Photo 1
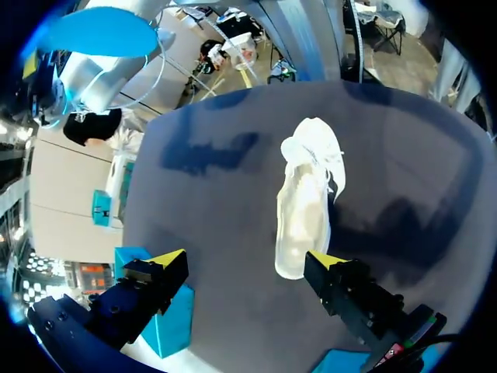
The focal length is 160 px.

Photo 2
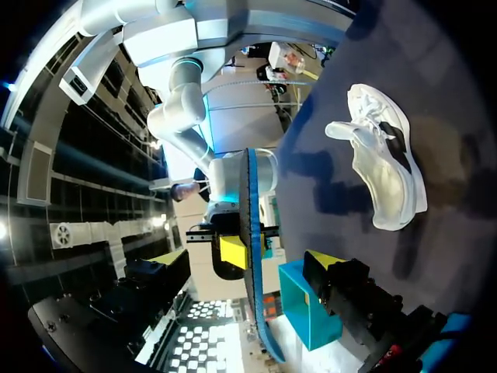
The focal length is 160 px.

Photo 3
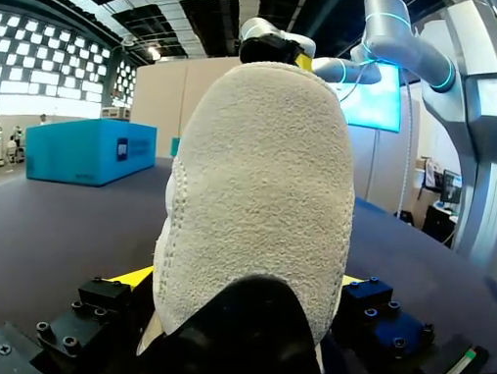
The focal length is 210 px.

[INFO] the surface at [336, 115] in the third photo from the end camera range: 30.4 cm
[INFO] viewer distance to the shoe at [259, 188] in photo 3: 4.7 cm
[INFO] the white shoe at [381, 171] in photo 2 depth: 23.1 cm
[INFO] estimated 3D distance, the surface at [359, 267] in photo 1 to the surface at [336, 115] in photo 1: 34.9 cm
